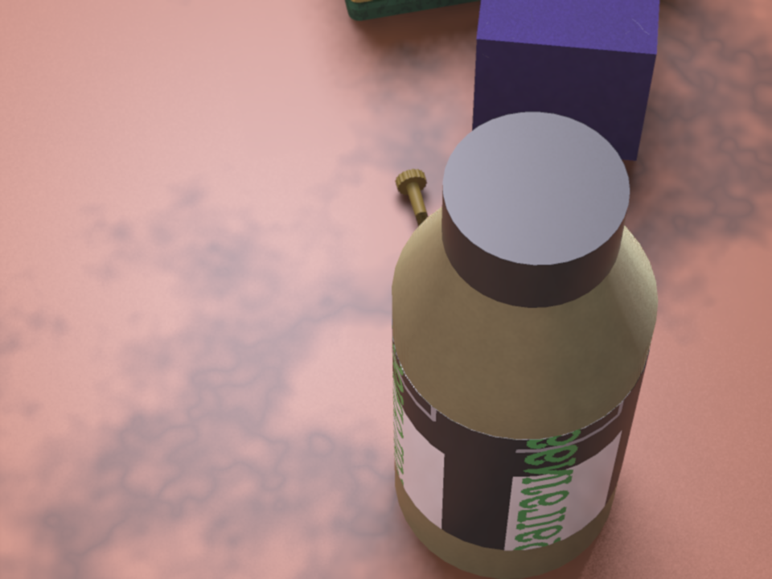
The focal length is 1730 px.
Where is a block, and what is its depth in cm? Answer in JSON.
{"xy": [568, 63], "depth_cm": 38.4}
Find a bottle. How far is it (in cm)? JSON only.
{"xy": [519, 348], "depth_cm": 28.7}
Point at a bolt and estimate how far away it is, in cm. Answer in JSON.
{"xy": [413, 188], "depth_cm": 40.2}
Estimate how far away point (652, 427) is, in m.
0.374
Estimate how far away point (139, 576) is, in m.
0.357
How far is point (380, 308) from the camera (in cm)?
39.1
